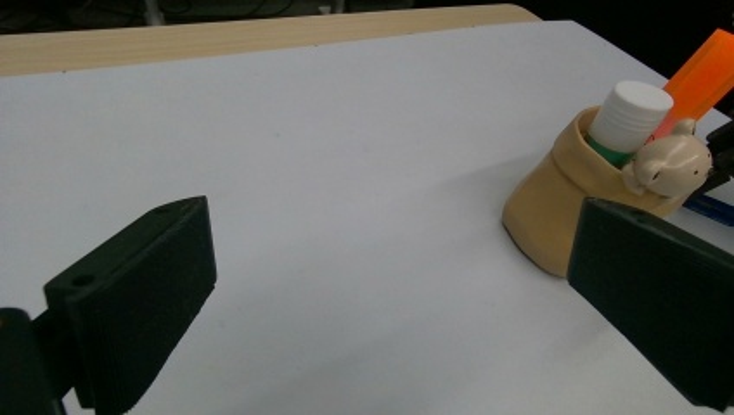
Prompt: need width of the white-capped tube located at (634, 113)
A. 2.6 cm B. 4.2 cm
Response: A

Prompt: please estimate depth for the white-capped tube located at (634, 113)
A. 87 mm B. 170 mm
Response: B

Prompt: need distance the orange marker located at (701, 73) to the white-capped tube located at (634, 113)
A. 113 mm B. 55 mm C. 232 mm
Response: B

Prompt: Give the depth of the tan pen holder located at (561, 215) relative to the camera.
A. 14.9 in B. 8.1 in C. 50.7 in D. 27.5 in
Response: B

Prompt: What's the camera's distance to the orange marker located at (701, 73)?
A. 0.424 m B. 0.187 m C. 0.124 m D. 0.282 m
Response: B

